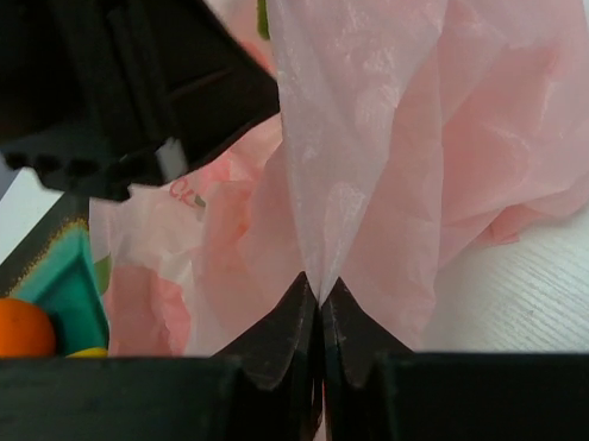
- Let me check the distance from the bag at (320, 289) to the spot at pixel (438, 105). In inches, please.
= 4.7
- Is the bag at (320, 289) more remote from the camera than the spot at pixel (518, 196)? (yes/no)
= no
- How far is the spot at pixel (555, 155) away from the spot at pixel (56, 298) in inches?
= 13.6
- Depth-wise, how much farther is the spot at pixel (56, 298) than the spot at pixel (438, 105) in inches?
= 6.2
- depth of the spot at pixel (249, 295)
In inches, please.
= 8.9
